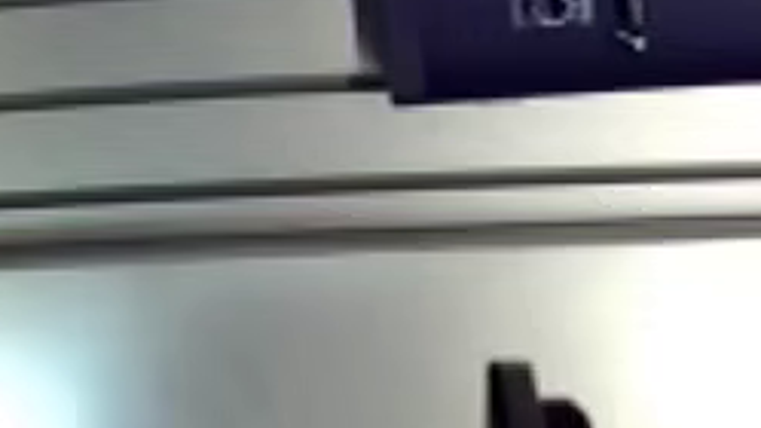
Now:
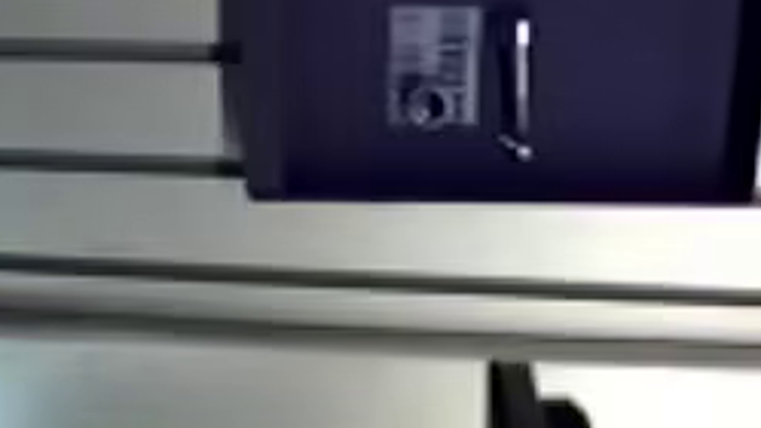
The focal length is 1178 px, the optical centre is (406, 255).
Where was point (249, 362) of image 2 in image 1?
[393, 265]
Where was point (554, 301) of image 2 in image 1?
[669, 184]
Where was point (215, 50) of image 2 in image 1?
out of view
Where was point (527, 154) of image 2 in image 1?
[642, 45]
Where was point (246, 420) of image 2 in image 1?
[392, 323]
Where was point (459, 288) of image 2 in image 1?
[585, 179]
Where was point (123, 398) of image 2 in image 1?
[274, 313]
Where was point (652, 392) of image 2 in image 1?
out of view
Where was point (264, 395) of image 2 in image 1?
[409, 297]
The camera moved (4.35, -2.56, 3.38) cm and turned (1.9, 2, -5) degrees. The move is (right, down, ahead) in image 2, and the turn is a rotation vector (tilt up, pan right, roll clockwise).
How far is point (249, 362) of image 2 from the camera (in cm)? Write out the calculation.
In image 1: (393, 265)
Lens distortion: small
With the camera's turn undone = (393, 265) rotated by (-1.9, -2, 5) degrees = (349, 301)
Parallax in x = 349 − 249 = 100 px
Pixels from centre = 349 − 406 = -57 px
Depth = (focal length × move right − pixels from centre × move ahead) ÷ parallax = (1178 × 4.35 − (-57) × 3.38) ÷ 100 = (5124.3 − (-192.66)) ÷ 100 = 5316.96 ÷ 100 = 53.2 cm
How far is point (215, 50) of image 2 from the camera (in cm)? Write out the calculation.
In image 1: out of view, so can't triangulate
Depth by eye ≈ 48.1 cm
